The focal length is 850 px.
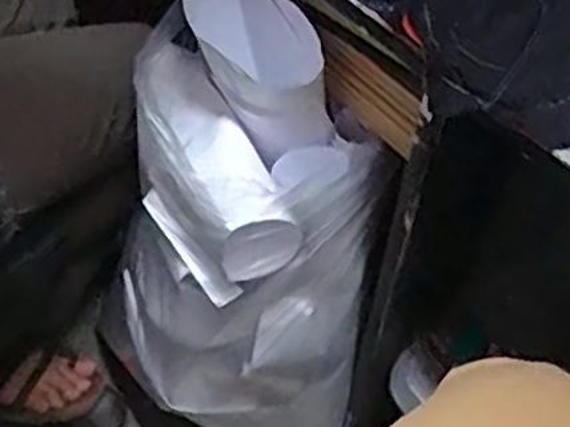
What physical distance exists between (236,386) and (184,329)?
80mm

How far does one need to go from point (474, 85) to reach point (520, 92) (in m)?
0.025

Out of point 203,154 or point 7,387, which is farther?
point 7,387

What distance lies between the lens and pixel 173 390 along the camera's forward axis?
0.760 m

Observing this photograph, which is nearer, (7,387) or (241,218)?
(241,218)

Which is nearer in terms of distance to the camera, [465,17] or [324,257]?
[465,17]

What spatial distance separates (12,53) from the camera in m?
0.696

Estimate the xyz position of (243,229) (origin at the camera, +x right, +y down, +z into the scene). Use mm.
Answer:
(-28, 11, 571)

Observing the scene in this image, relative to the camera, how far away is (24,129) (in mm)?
710

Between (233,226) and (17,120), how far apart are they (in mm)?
252

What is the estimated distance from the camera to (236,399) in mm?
753

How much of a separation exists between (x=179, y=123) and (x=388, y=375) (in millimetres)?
305

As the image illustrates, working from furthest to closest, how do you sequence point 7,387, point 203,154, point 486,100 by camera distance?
point 7,387
point 203,154
point 486,100

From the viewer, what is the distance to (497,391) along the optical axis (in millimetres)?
569

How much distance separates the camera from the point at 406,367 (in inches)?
30.25

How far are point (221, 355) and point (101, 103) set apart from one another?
24.2cm

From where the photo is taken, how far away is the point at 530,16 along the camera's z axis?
18.87 inches

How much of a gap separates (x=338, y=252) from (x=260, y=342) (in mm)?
100

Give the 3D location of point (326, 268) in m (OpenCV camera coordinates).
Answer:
(0.032, 0.042, 0.660)

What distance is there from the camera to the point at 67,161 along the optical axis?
2.392ft

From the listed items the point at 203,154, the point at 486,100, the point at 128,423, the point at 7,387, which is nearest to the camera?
the point at 486,100

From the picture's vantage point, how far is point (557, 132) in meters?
0.441

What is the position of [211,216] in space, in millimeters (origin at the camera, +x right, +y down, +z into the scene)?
(-50, 2, 577)
